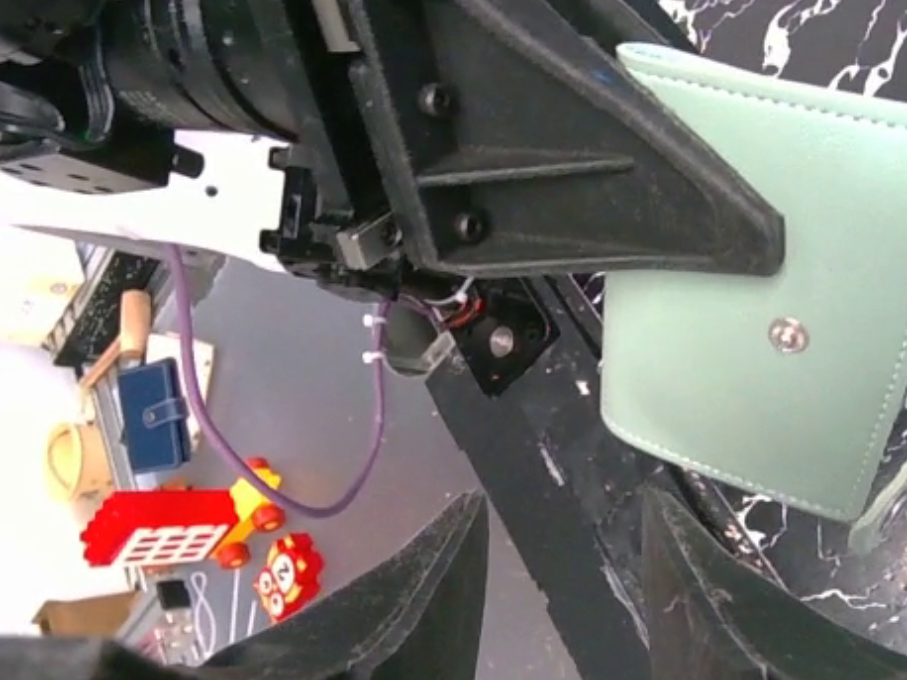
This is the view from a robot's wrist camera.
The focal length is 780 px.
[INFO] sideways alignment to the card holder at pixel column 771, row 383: 4.7 centimeters right
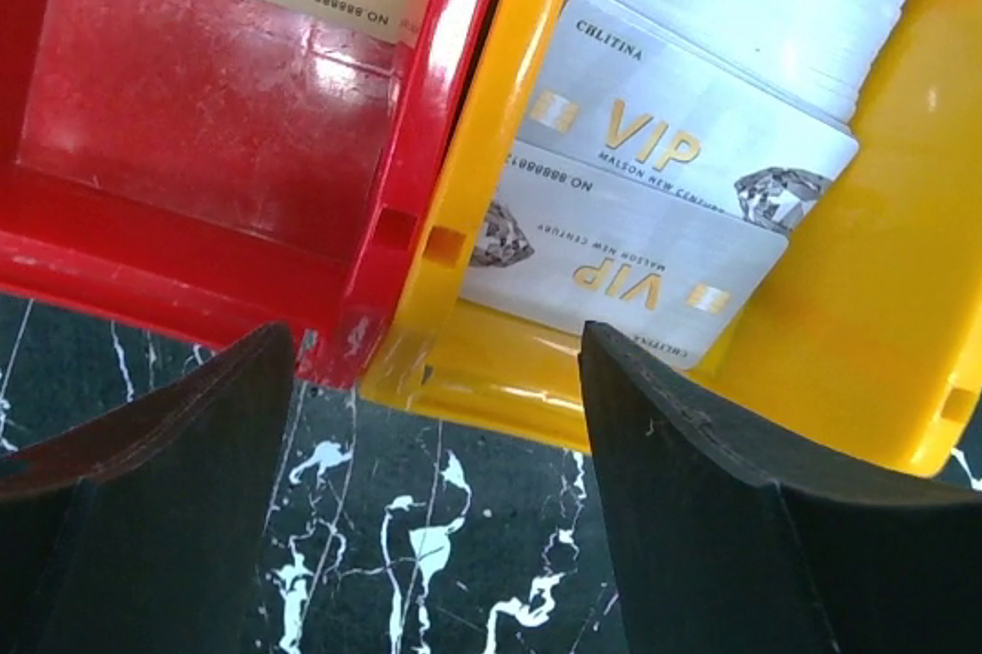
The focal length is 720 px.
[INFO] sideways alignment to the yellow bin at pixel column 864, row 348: 10.1 centimeters right
